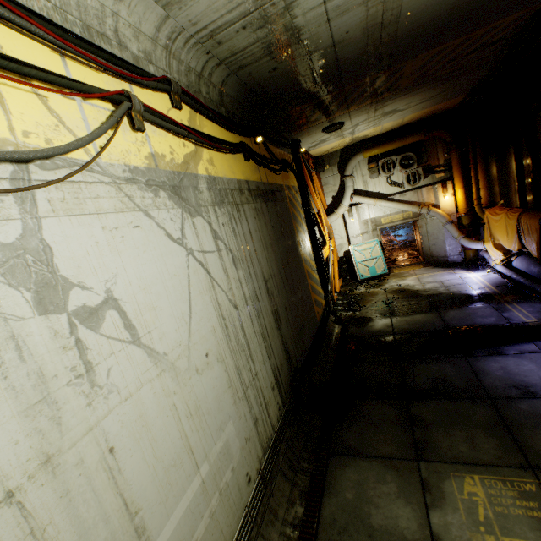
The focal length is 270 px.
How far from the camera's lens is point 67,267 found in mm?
2094

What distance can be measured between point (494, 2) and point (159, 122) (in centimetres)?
651

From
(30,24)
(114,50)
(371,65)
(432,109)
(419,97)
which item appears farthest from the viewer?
(432,109)

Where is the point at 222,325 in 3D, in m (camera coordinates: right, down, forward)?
(-0.68, 0.79, 3.85)

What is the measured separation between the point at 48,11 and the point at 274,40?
3.15 m

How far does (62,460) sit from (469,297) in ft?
37.8

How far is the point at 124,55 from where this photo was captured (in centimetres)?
307

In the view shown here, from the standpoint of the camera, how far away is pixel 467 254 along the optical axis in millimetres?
13305

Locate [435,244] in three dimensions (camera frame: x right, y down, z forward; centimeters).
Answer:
(861, -134, 1409)

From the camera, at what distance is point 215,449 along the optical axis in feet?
10.7

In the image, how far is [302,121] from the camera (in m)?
8.47

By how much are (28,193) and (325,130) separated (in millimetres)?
9904

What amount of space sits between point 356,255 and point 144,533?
14.0 m

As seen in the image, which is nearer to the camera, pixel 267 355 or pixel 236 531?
pixel 236 531

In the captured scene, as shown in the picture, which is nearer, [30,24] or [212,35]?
[30,24]

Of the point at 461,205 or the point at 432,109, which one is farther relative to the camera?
the point at 461,205

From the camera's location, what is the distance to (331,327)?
9945 millimetres

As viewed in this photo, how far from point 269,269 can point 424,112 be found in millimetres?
11071

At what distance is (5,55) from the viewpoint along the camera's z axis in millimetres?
1829

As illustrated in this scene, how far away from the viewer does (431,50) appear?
6.12 metres

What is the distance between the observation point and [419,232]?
574 inches

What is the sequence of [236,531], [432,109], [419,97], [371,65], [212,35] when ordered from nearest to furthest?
[236,531]
[212,35]
[371,65]
[419,97]
[432,109]

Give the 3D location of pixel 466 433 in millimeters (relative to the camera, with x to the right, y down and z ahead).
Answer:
(3436, 2857, 4750)
